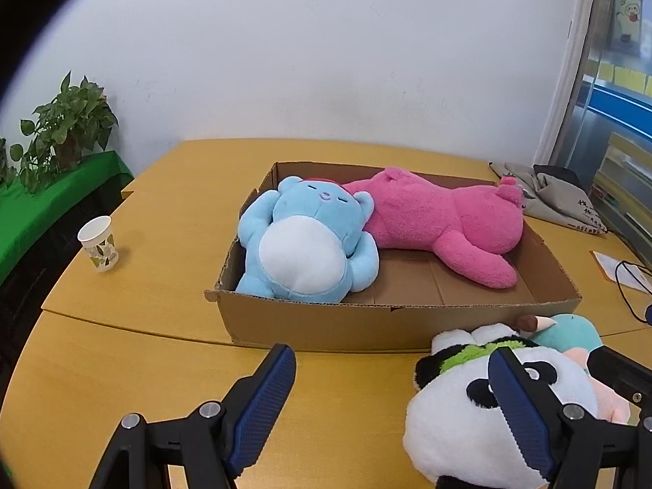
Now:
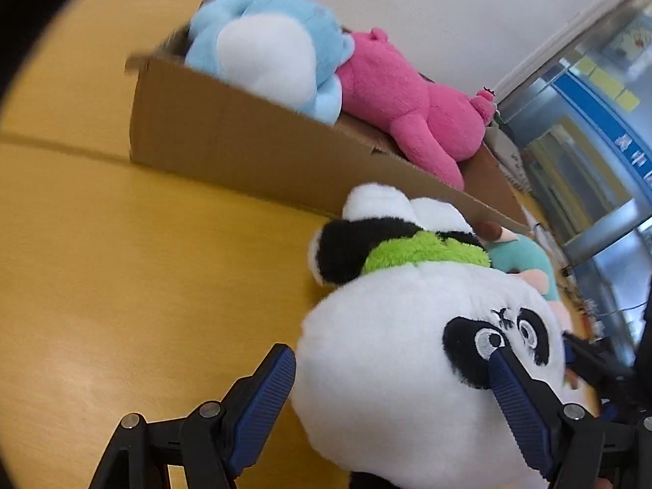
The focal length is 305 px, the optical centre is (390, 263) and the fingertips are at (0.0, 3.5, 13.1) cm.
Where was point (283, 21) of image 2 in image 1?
[298, 221]
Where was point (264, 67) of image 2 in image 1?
[297, 268]
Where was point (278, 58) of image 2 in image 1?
[303, 258]
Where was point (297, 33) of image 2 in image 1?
[312, 227]
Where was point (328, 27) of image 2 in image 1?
[337, 205]
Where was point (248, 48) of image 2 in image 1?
[281, 257]
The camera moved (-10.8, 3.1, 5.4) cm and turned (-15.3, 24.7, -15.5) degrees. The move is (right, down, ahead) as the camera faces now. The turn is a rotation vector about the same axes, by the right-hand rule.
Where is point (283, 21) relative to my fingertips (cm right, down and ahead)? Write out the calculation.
In image 1: (298, 221)
Lens distortion: too large to triangulate
Depth ≈ 17.2 cm
Right of the camera ≈ -8.5 cm
Down from the camera ≈ -19.0 cm
From the fingertips = (right, down, depth) - fingertips = (-8.5, -19.0, 17.2) - (0.0, 3.5, 13.1) = (-8.5, -22.5, 4.1) cm
Is that point where the fingertips would close? no
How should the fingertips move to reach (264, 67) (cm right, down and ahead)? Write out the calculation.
In image 1: (297, 268)
Lens distortion: too large to triangulate
Depth ≈ 17.2 cm
Right of the camera ≈ -9.1 cm
Down from the camera ≈ -14.1 cm
From the fingertips = (right, down, depth) - fingertips = (-9.1, -14.1, 17.2) - (0.0, 3.5, 13.1) = (-9.1, -17.6, 4.1) cm
Is that point where the fingertips would close? no
